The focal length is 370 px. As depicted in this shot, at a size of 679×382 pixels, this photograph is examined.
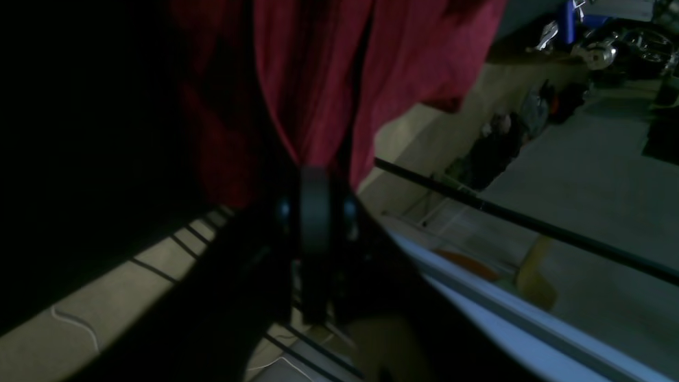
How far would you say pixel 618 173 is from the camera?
3173 mm

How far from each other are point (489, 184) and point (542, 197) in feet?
1.294

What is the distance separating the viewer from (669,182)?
3040 millimetres

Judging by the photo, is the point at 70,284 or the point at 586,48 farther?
the point at 586,48

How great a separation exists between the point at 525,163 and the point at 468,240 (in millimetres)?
1314

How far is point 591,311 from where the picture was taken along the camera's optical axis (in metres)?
2.117

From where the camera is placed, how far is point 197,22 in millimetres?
115

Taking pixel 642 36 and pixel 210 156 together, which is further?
pixel 642 36

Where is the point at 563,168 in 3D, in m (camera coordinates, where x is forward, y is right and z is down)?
(3.299, 1.861, -0.184)

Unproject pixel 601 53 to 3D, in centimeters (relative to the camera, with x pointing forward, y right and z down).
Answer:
(83.7, 54.3, -28.7)

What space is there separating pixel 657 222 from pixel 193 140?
345.8cm

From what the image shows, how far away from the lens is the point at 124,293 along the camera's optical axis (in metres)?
0.974

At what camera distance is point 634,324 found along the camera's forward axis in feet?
6.670

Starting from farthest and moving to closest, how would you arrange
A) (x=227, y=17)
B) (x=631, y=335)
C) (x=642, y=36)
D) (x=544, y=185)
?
(x=544, y=185) → (x=631, y=335) → (x=642, y=36) → (x=227, y=17)

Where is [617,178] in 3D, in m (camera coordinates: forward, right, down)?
(3.133, 2.182, -0.092)

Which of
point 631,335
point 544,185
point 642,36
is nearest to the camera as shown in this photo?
point 642,36

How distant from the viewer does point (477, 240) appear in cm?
250.3

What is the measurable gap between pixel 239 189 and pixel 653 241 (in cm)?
328.6

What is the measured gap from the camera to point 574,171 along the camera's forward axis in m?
3.266

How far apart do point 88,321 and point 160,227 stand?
104.3cm

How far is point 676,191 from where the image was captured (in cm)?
297.0

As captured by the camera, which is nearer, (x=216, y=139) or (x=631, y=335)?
(x=216, y=139)

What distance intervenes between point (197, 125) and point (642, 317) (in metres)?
2.622
